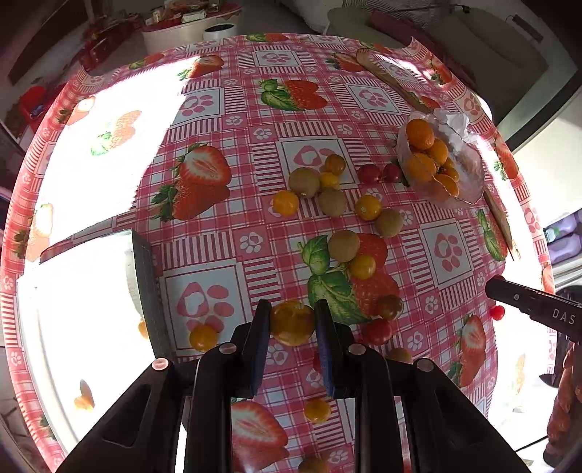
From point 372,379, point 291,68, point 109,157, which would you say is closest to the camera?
point 372,379

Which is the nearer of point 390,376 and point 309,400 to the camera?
point 390,376

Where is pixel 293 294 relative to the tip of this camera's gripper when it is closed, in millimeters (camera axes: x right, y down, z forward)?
(1, 3, 47)

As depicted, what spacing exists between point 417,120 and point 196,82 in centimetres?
29.8

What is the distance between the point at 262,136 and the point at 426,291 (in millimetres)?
233

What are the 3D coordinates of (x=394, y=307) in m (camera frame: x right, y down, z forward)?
(0.083, 0.049, 0.166)

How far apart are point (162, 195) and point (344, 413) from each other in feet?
0.858

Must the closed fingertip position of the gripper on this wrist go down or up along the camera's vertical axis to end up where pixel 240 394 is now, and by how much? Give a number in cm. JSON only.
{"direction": "down", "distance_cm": 1.7}

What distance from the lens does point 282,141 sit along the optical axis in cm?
21.9

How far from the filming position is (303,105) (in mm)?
240

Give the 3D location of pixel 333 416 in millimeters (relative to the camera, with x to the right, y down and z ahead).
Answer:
(34, 144, 151)

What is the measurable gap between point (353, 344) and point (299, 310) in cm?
3.9

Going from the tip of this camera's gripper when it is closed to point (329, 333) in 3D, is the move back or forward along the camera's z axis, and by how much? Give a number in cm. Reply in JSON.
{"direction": "back", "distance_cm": 4.2}

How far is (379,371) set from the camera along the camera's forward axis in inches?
2.50

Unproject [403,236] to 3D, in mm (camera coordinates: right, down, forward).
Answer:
(110, -12, 205)

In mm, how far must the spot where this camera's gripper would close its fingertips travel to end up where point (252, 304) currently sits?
53

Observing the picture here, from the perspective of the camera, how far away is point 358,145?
0.232 m

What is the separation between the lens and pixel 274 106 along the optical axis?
0.235 metres

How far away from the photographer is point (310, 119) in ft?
0.770

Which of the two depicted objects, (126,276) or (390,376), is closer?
(390,376)

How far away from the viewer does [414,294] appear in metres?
0.189

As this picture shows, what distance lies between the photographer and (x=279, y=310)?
112 mm

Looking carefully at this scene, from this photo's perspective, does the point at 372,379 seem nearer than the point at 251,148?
Yes

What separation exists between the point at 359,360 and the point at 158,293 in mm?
165

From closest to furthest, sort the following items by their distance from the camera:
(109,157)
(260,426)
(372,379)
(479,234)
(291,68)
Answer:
(372,379) < (260,426) < (109,157) < (479,234) < (291,68)

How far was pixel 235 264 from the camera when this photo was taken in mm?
179

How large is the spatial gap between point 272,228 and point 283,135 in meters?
0.110
